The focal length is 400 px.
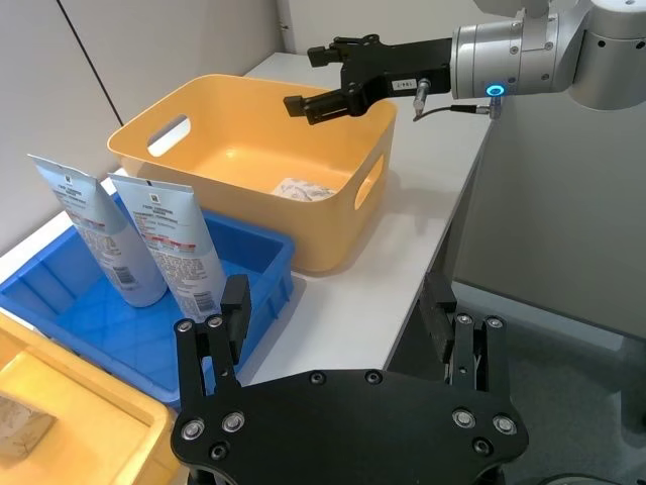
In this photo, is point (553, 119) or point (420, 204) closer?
point (420, 204)

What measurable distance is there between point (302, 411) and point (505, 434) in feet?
0.182

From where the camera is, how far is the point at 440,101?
2.345 ft

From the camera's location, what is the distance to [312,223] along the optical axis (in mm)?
379

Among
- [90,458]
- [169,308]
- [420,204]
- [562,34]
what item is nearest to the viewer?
[562,34]

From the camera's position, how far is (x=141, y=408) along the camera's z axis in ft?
0.940

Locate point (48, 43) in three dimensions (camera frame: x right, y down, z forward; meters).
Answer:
(-0.322, -0.234, 0.462)

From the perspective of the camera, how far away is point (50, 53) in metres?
0.467

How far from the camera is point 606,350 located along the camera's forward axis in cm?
113.4

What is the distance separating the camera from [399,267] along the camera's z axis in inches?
18.15

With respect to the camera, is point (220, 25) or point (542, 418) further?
point (542, 418)

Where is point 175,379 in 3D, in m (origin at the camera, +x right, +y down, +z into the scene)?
(-0.138, 0.128, 0.370)

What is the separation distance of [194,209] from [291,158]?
311 mm

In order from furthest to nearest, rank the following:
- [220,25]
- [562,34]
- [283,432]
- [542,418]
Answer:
[542,418]
[220,25]
[562,34]
[283,432]

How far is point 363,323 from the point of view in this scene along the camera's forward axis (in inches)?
16.12

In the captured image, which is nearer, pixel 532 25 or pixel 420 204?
pixel 532 25

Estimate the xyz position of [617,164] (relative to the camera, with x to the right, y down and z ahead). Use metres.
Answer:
(0.576, -0.154, 0.767)

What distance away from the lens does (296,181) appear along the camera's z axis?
21.72 inches

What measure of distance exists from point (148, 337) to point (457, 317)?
352mm

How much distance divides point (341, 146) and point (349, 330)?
249mm

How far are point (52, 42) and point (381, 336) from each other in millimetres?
507

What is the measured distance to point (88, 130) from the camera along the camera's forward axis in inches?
21.59

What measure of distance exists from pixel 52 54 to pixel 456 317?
55.3cm
